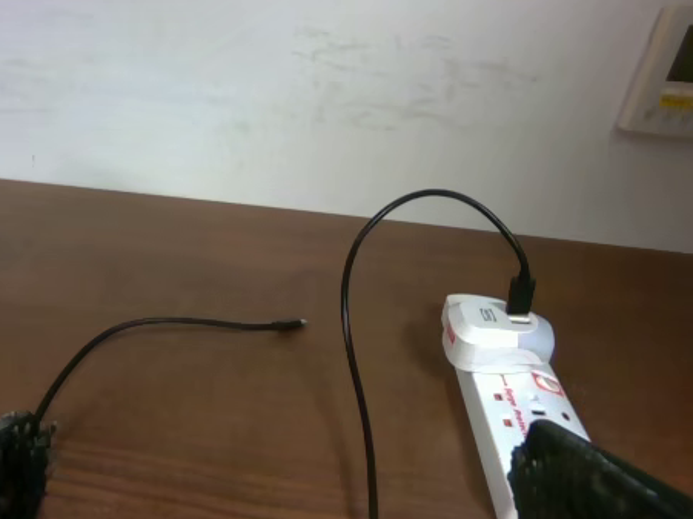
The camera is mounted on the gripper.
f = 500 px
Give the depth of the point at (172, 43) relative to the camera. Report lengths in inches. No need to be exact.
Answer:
Approximately 21 inches
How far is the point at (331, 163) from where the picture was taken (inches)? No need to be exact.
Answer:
Approximately 23 inches
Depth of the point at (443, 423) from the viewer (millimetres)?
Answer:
Approximately 342 millimetres
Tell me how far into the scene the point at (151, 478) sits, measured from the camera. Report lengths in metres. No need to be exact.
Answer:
Approximately 0.27 metres
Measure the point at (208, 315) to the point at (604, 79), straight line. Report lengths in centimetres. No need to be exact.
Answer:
Approximately 48 centimetres
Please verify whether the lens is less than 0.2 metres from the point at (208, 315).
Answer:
No
